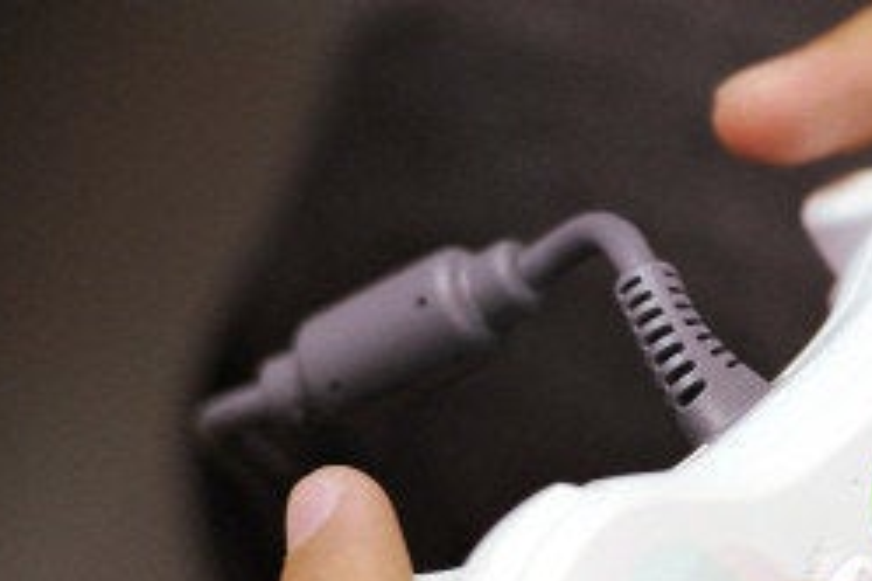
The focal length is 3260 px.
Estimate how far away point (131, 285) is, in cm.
42.9
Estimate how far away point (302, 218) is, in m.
0.424
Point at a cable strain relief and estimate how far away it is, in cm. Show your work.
Location: (684, 355)
Edges: (632, 271), (730, 425)
Size in pixels = √((730 - 632)² + (425 - 271)²) = 183 px
True size ≈ 1.9 cm
Depth = focal length × true size / size in pixels = 3260 × 1.9 / 183 = 33.8 cm
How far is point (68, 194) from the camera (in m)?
0.432
